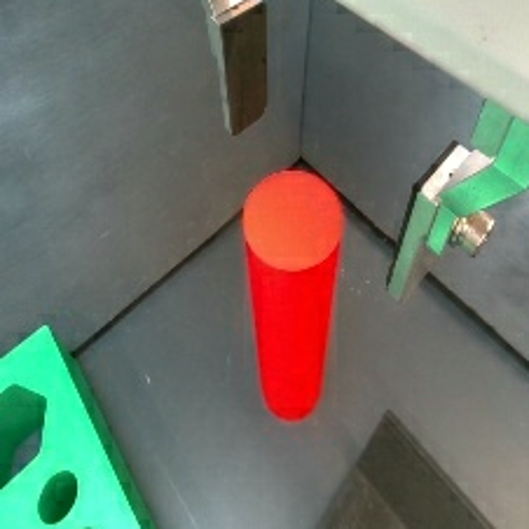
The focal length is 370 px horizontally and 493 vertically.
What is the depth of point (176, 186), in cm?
34.0
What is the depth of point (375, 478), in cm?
25.6
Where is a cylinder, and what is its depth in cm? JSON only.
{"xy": [291, 221], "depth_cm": 18.0}
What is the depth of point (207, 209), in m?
0.357
